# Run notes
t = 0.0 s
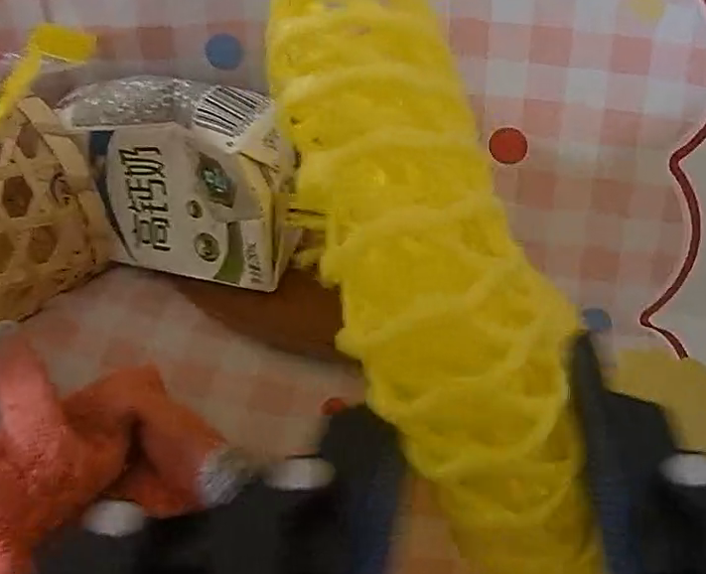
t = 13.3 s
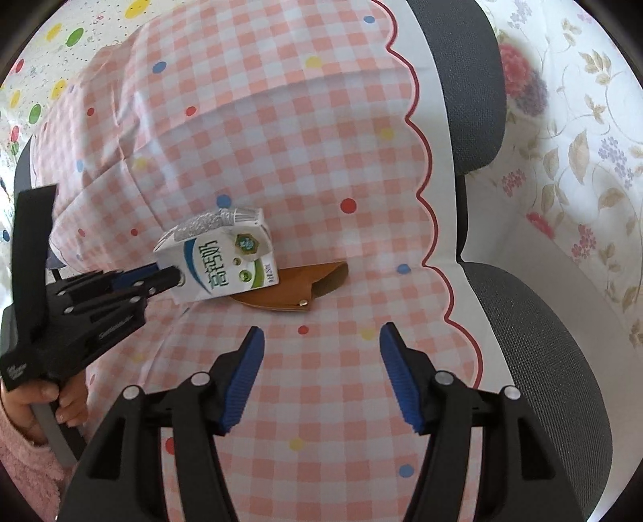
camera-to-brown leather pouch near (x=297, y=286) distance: 229 millimeters
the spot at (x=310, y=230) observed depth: 240 millimeters
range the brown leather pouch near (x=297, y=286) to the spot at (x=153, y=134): 204 millimeters
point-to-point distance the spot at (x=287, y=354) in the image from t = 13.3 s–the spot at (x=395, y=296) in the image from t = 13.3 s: 108 millimeters
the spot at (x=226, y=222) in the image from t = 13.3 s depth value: 201 millimeters
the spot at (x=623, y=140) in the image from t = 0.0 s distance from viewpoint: 214 millimeters
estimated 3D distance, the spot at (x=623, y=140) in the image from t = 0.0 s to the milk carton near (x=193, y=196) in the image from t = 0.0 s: 167 millimeters
